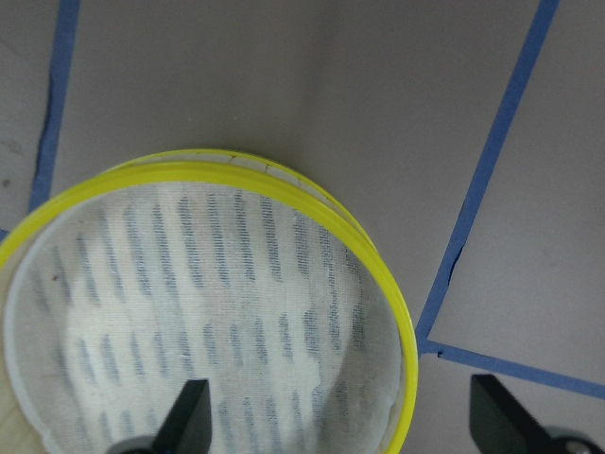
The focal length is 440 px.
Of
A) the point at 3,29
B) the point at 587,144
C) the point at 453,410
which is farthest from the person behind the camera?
the point at 453,410

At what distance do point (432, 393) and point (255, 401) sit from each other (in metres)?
0.12

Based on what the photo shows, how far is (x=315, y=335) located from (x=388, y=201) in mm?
85

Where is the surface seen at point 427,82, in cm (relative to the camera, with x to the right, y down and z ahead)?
(6.4, -7.6, 23.4)

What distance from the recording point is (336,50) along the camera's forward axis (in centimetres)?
22.8

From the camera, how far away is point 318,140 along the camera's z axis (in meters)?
0.24

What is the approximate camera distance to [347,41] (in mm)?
227

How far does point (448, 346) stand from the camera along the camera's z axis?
27.7cm

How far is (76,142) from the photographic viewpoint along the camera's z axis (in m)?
0.23

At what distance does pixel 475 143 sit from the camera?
243mm

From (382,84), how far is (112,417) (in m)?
0.24

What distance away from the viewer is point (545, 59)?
23.2 centimetres

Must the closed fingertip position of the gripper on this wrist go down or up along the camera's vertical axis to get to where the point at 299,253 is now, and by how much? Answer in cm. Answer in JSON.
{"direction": "up", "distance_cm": 4.5}

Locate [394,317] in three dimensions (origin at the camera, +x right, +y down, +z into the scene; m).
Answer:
(0.041, 0.044, 0.205)

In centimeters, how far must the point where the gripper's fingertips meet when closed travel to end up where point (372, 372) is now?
8.5

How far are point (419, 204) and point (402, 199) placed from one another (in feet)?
0.04

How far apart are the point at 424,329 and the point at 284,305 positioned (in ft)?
0.32

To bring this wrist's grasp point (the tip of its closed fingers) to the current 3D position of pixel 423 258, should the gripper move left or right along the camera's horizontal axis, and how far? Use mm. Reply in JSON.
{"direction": "right", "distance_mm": 58}

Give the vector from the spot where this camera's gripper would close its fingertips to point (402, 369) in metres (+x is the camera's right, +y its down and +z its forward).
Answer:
(0.037, 0.014, 0.063)

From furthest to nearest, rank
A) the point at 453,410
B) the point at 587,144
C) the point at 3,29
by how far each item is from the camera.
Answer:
the point at 453,410 > the point at 587,144 > the point at 3,29

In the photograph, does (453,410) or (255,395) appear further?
(453,410)

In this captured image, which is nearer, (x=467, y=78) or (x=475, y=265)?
(x=467, y=78)

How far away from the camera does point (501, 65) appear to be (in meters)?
0.23

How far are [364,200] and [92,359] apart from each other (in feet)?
0.58

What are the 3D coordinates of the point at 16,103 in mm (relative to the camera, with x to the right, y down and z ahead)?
(-154, -63, 229)

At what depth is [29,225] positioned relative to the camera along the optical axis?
7.35 inches
